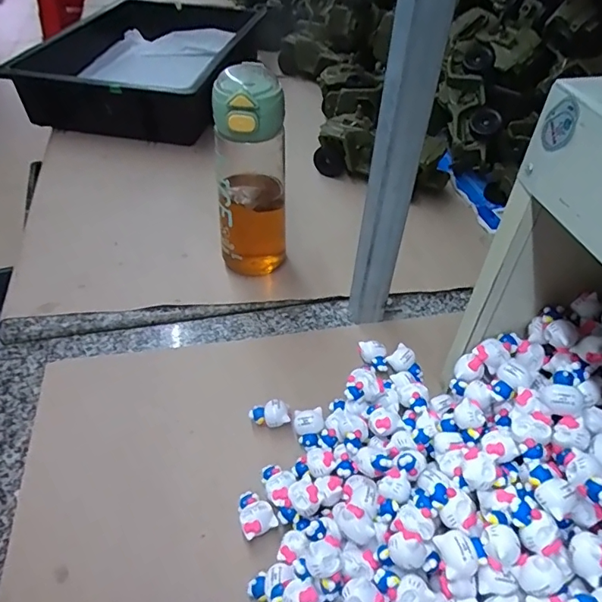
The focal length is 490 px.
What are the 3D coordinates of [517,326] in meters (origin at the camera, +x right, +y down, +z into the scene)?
(0.178, 0.021, 0.405)

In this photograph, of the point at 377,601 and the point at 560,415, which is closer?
the point at 377,601

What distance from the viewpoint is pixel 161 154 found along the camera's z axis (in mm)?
826

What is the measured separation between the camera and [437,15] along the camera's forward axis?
331mm

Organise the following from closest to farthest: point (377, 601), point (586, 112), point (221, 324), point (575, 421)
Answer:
point (586, 112) < point (377, 601) < point (575, 421) < point (221, 324)

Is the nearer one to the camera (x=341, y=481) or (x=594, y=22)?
(x=341, y=481)

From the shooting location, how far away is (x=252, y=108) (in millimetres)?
428

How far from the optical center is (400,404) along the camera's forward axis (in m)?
0.432

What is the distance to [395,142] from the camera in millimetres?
389

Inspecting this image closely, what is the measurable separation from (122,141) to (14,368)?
478mm

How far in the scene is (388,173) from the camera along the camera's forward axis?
16.03 inches

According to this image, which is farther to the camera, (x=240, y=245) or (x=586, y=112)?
(x=240, y=245)

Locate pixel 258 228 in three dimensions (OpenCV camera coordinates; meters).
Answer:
(-0.047, -0.080, 0.543)

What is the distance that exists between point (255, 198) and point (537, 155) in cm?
28.6

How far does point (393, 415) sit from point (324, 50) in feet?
2.789

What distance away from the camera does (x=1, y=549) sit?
0.349 m

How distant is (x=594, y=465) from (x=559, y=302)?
0.137 meters

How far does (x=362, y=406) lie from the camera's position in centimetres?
42.5

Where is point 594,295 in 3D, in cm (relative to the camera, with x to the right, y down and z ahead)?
(22.9, -0.4, 38.6)

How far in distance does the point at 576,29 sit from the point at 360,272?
1.901 ft

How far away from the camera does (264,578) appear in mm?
335

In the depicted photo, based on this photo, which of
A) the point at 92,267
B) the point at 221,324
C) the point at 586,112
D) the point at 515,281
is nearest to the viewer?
the point at 586,112

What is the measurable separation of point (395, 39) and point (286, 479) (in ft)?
1.099
